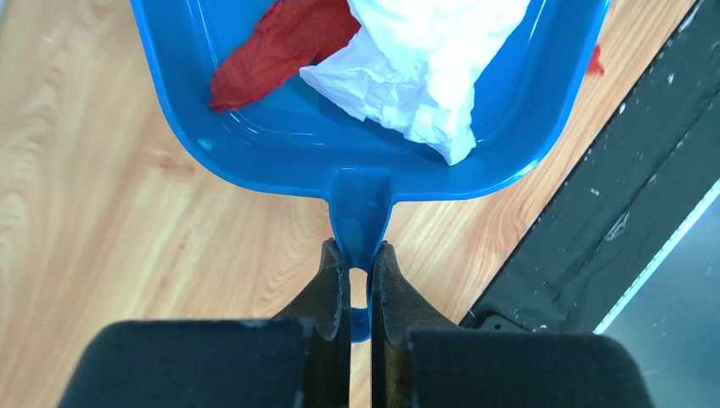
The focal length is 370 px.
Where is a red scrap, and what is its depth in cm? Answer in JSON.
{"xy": [280, 47], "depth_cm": 10.8}
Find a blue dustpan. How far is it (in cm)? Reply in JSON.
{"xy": [255, 144], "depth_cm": 12.3}
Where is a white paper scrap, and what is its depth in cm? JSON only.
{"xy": [424, 68], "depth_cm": 9.5}
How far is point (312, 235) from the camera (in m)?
0.310
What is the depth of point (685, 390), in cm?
38.0
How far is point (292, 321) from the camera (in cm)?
3.4
